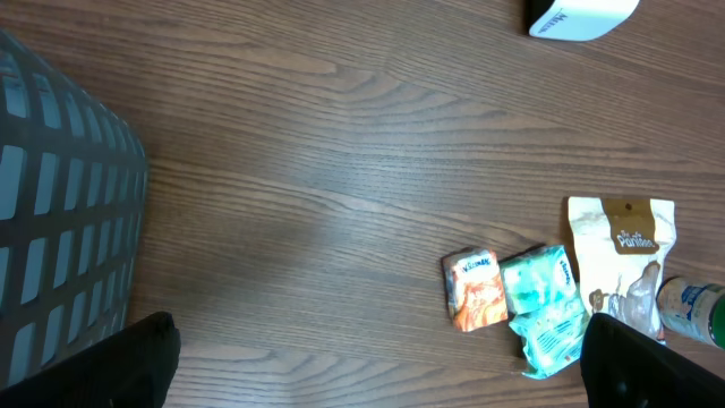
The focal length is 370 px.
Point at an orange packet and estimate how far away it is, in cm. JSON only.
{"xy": [476, 288], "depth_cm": 36.3}
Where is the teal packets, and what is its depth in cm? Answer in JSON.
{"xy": [544, 306], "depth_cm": 38.0}
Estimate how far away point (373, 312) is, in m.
0.374
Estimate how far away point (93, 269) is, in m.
0.210
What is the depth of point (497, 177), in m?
0.397
